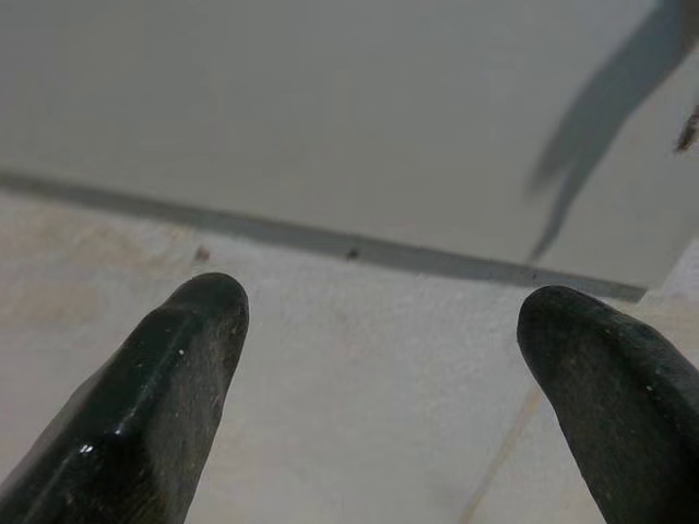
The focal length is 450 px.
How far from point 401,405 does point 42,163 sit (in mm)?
183

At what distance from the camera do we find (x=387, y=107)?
0.15 m

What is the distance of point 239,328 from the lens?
3.76 inches

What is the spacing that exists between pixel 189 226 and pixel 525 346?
0.12 m

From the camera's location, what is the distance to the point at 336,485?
0.811 feet

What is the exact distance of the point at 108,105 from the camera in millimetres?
132

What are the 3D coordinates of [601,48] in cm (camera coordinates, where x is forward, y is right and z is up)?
(14.8, 8.1, 7.1)

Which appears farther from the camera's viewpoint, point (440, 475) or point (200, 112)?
point (440, 475)

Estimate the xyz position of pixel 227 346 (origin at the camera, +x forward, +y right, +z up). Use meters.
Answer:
(0.087, -0.026, -0.017)

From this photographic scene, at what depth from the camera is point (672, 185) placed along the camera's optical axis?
18.2 centimetres

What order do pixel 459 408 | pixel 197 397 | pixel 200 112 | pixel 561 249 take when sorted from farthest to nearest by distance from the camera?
1. pixel 459 408
2. pixel 561 249
3. pixel 200 112
4. pixel 197 397

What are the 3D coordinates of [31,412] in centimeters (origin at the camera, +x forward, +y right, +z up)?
(18.5, -13.8, -6.4)

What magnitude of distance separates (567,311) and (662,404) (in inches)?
1.08

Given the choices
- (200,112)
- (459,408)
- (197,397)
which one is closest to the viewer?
(197,397)

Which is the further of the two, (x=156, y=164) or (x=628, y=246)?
(x=628, y=246)

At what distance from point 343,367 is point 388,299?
0.04 m

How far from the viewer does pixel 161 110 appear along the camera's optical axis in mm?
135

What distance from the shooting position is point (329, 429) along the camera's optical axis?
0.22 m

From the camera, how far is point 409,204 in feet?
0.55

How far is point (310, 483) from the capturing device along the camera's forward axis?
24.2 cm

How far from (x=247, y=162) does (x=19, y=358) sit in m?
0.12

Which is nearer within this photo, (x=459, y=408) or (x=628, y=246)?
(x=628, y=246)

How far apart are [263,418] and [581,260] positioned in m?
0.16
